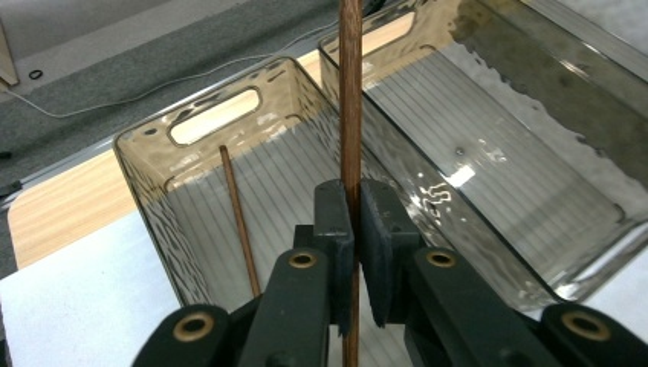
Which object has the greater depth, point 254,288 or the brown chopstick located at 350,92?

Point 254,288, it's more distant.

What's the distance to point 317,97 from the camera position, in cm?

27.1 cm or so.

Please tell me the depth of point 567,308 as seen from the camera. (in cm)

Approximately 5.7 cm.

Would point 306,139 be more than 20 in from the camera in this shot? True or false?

False.

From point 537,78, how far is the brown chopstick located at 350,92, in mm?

Close to 283 mm.

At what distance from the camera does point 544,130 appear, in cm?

That's 30.8 cm.

